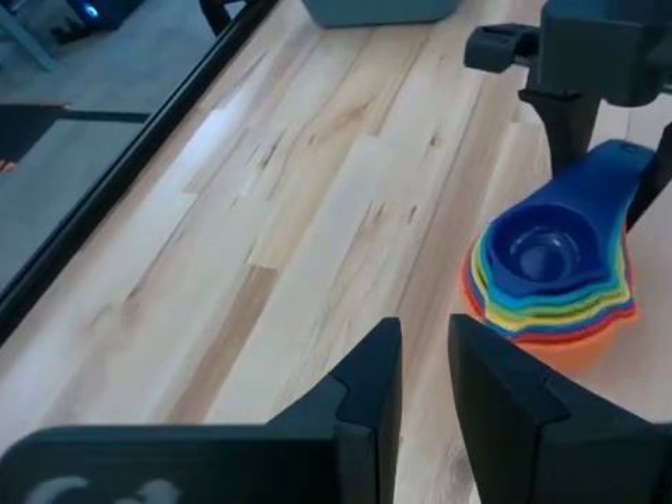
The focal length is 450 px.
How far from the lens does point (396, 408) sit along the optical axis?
80mm

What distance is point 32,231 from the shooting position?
7.149 feet

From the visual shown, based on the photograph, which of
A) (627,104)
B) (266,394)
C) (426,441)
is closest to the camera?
(627,104)

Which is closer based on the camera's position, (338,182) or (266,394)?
(266,394)

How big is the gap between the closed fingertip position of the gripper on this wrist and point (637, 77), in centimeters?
13.1

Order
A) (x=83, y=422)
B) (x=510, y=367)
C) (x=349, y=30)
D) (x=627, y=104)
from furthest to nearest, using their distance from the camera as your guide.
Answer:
(x=349, y=30) → (x=83, y=422) → (x=627, y=104) → (x=510, y=367)

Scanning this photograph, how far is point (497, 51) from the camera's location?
239mm

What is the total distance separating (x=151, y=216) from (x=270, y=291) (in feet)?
0.571

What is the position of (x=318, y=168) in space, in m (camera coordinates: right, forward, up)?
(-0.015, 0.413, 0.075)

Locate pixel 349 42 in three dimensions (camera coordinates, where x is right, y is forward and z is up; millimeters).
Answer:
(16, 525, 241)

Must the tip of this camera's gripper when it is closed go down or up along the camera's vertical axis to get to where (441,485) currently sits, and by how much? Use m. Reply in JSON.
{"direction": "down", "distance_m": 0.103}

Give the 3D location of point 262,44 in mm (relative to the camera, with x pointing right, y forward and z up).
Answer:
(-92, 588, 264)

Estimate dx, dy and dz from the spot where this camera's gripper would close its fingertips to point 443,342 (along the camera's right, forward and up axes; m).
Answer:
(0.046, 0.170, -0.036)

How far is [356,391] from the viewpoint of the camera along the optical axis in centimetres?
6.8

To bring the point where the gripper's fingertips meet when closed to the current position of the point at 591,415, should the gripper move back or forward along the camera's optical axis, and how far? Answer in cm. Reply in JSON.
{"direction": "back", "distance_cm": 5.1}

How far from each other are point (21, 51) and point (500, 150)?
4289 mm

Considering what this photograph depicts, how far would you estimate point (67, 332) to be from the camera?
1.293ft

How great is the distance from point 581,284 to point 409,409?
0.399 feet

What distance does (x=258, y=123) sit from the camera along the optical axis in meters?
0.484

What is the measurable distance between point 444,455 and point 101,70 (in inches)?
133.46

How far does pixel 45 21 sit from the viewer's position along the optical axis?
347.0 cm

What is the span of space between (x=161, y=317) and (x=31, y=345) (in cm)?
12.3

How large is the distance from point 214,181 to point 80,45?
362.7cm

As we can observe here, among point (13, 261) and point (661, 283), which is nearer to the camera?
point (661, 283)

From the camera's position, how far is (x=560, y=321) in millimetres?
195

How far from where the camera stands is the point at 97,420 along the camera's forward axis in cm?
33.2
